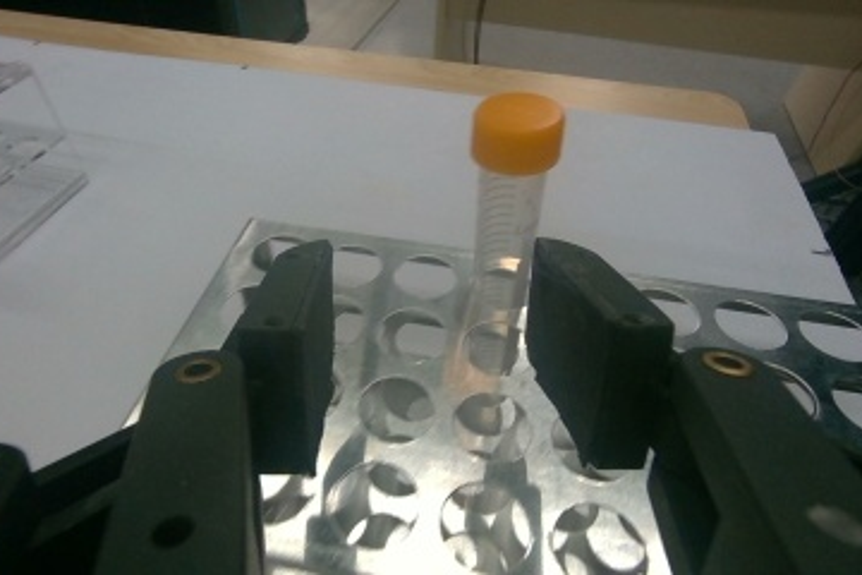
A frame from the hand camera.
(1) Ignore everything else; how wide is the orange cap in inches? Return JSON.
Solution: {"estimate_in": 0.8}
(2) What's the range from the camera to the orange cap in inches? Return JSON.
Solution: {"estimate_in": 4.6}
